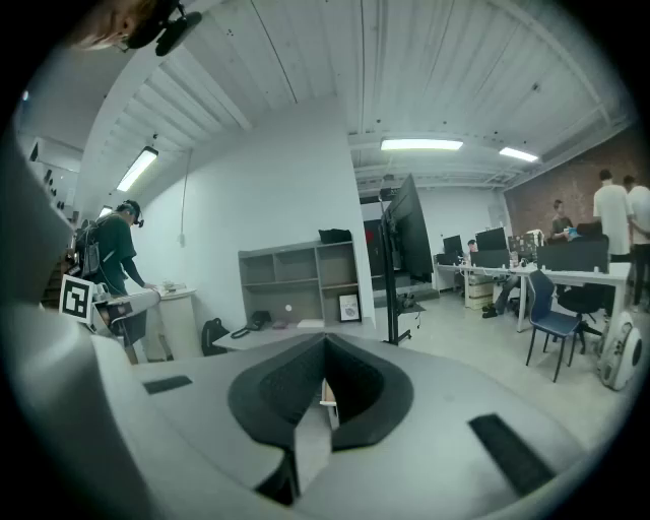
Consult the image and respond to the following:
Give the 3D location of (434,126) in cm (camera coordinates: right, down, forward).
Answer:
(152.3, -183.4, 154.3)

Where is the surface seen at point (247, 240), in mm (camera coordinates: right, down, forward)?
(-684, -117, 1207)

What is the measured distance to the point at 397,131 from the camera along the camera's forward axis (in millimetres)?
1745

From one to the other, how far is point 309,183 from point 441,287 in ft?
13.196

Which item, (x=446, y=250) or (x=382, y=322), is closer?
(x=382, y=322)

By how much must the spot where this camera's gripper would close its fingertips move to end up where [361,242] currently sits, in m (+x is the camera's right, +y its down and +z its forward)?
(0.245, -0.138, 0.984)

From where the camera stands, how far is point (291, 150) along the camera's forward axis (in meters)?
1.191

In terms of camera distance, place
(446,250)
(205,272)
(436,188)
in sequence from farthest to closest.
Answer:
(436,188), (446,250), (205,272)

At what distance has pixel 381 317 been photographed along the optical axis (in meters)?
2.570

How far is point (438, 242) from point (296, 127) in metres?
3.721

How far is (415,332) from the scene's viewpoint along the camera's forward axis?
6.184 feet

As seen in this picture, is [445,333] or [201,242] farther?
[445,333]

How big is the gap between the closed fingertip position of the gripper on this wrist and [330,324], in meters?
1.006

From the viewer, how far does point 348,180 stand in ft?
3.677

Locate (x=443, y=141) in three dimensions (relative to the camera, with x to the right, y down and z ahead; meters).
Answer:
(1.429, -1.394, 1.370)

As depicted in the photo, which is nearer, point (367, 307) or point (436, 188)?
point (367, 307)

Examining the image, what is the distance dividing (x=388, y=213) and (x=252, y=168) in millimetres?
1399

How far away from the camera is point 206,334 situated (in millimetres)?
994

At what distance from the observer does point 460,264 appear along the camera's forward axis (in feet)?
7.710

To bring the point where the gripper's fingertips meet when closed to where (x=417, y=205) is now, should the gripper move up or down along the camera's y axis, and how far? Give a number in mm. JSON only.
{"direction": "up", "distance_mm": 381}

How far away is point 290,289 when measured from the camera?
1.148 m

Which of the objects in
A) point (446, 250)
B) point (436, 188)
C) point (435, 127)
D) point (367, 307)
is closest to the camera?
point (367, 307)

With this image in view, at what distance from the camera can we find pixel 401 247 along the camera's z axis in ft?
4.367

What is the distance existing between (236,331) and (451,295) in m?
4.302

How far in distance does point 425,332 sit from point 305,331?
6.144 feet

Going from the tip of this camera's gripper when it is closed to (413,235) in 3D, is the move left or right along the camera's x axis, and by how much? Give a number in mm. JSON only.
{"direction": "right", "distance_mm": 645}

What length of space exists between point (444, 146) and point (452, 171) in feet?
4.572
